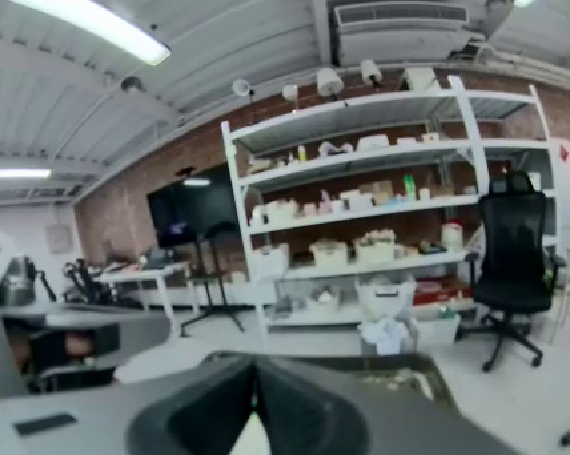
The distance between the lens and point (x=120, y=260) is 286 cm.
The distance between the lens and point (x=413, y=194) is 152 cm.
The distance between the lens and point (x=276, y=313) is 172 cm.
